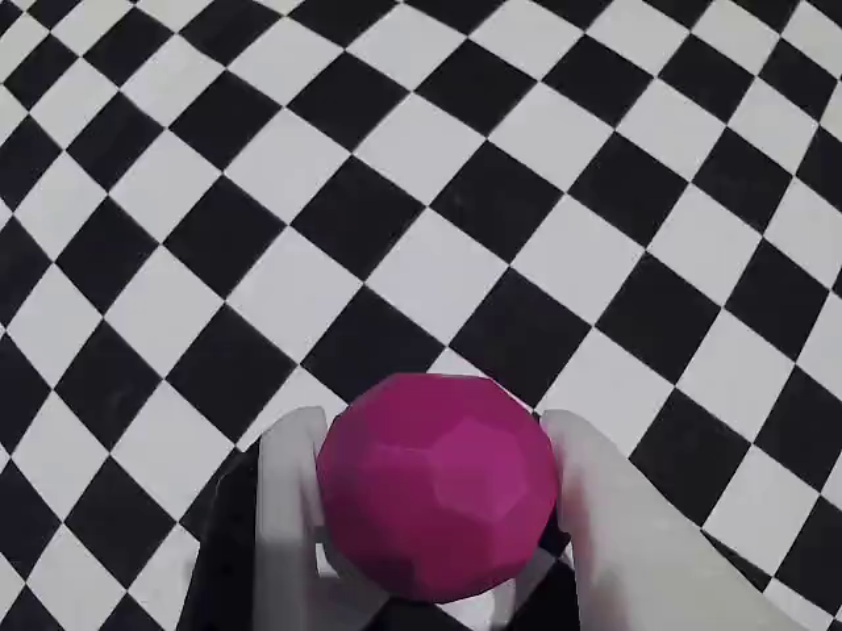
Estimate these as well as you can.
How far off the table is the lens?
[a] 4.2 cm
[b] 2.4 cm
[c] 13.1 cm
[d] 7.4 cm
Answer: c
